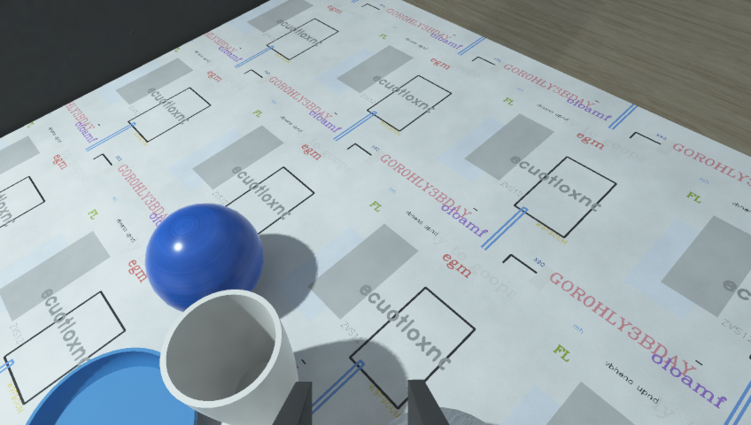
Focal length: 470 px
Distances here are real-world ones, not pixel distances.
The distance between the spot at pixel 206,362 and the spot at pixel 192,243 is 6.8 centimetres.
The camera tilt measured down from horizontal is 52 degrees.
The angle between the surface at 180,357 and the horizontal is 87 degrees.
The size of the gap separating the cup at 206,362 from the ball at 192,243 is 2.5 centimetres.
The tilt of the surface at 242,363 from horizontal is 79 degrees.
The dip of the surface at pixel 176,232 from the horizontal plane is 9 degrees.
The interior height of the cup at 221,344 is 7.4 centimetres.
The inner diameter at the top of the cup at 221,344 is 5.2 centimetres.
